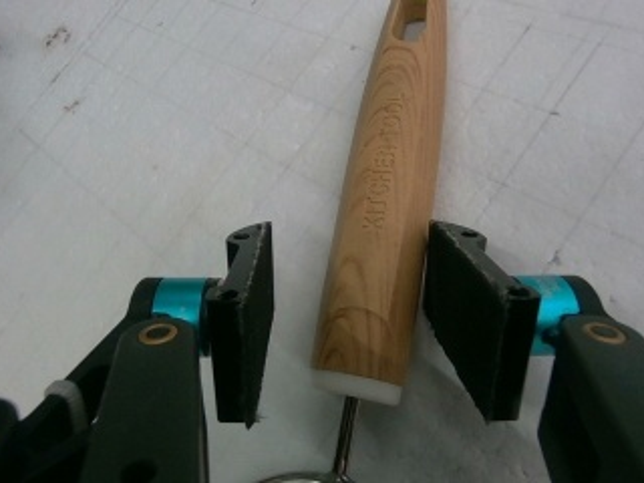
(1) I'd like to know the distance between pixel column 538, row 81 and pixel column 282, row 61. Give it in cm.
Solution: 8.3 cm
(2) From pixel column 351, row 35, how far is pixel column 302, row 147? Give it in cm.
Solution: 4.4 cm
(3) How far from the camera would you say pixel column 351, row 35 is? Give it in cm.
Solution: 14.7 cm
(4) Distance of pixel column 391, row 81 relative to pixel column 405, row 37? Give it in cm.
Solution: 2.4 cm
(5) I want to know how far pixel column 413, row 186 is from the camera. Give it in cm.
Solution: 11.1 cm
